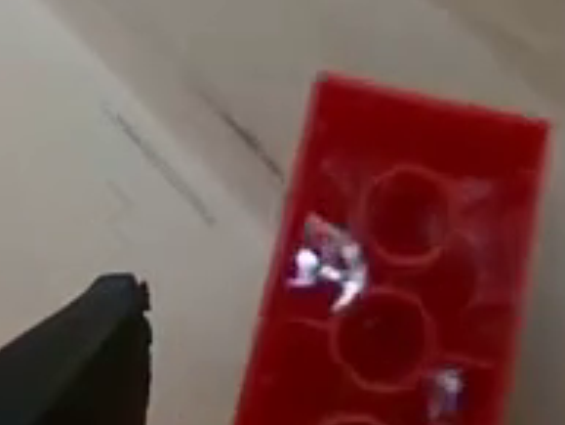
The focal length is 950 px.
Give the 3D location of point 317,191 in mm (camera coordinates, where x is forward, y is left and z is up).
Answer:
(125, -5, 3)

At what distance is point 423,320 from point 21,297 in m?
0.062

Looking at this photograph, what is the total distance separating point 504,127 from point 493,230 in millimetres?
14

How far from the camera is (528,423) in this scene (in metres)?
0.139

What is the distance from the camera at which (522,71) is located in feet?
0.487

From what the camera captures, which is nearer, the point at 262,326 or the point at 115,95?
the point at 262,326

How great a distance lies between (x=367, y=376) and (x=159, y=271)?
1.58 inches

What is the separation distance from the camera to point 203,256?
14.5 cm

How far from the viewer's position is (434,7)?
15.1 centimetres

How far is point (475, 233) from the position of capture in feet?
0.403

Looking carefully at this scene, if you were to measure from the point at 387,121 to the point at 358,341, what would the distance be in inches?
1.14

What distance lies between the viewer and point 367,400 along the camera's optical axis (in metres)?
0.120

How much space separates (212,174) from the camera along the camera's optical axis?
0.148 meters

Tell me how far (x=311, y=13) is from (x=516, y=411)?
69 millimetres

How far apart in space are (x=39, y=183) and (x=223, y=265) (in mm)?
32

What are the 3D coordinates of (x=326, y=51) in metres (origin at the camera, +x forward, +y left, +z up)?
(0.150, -0.007, 0.026)

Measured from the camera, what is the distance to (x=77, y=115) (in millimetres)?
150

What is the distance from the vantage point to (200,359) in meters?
0.143

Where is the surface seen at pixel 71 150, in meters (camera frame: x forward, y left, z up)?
(0.149, 0.033, 0.010)
